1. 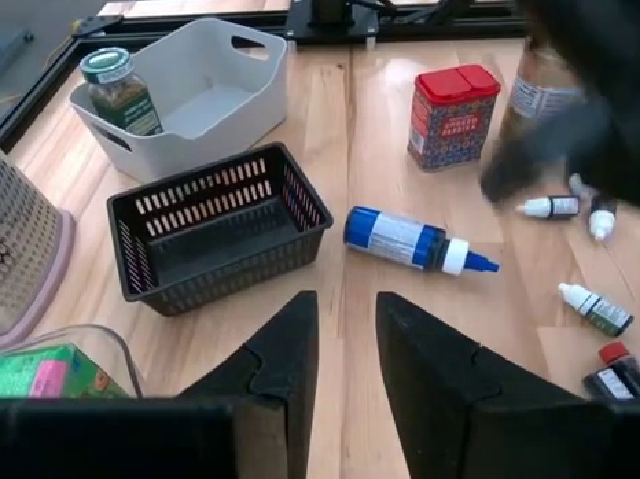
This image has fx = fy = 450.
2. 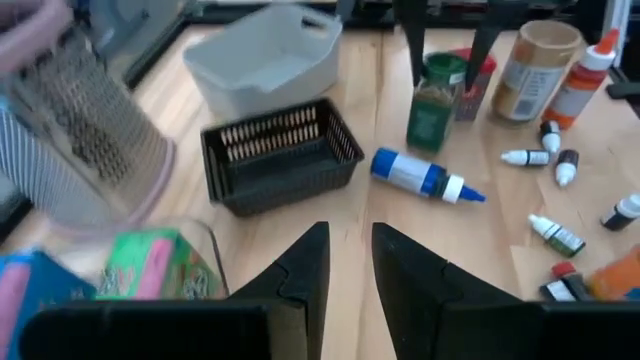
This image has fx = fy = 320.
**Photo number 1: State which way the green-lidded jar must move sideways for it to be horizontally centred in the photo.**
Right

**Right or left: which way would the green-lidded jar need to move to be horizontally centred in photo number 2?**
Left

